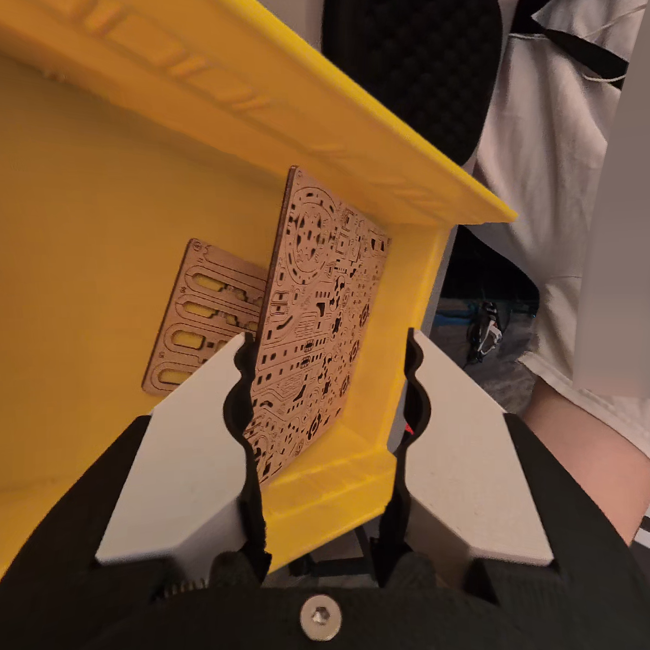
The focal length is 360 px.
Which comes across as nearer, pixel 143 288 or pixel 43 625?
pixel 43 625

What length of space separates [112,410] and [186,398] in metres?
0.126

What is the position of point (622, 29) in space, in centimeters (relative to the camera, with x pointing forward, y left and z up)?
(31.1, -23.6, 22.9)

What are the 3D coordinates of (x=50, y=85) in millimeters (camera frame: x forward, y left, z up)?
(151, 103, 89)

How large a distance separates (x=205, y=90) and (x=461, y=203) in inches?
5.78

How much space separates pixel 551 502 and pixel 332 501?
0.183 metres

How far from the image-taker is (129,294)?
187 millimetres

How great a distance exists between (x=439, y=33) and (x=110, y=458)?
32.2cm

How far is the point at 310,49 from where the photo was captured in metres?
0.113

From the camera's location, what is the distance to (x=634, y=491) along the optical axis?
0.308 metres

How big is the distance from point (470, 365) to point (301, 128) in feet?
7.775

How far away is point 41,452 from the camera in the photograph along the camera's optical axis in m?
0.175

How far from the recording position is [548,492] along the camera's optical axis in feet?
0.219

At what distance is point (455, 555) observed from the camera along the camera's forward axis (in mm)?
59

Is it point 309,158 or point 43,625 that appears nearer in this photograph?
point 43,625

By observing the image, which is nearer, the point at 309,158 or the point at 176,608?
the point at 176,608

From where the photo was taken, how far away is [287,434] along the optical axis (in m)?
0.203

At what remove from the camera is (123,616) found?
0.050 metres

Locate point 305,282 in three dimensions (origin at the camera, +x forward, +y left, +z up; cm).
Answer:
(18.1, 0.9, 1.9)

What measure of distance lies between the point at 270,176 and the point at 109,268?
4.00 inches

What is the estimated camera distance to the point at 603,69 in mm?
319
